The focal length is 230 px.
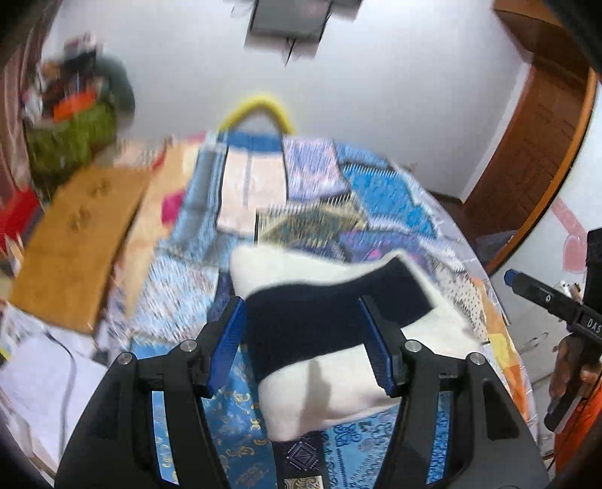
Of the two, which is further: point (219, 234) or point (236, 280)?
point (219, 234)

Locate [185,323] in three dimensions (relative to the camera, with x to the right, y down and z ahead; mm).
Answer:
(-165, 114, 284)

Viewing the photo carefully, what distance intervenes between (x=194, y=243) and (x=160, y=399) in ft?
0.917

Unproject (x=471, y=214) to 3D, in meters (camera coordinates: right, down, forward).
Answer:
(1.762, -0.292, 1.931)

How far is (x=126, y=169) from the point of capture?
55.1 centimetres

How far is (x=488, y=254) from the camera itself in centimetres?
141.9

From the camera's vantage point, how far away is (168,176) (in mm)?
518

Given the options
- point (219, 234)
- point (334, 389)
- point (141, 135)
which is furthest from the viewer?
point (141, 135)

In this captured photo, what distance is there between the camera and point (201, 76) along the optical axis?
1.010m

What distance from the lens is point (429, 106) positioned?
1.335 meters

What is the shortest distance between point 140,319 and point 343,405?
0.279 metres

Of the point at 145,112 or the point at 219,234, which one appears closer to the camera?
the point at 219,234

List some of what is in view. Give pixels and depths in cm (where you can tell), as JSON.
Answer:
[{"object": "folded cream-and-navy knitted garment", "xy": [339, 338], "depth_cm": 20.1}, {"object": "patchwork bedspread", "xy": [376, 196]}]

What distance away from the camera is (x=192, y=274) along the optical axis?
33.9cm

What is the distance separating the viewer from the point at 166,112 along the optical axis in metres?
1.109

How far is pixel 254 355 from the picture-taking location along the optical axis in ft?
0.651

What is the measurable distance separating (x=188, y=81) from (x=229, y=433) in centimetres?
155.2

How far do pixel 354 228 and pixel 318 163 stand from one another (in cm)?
29.1
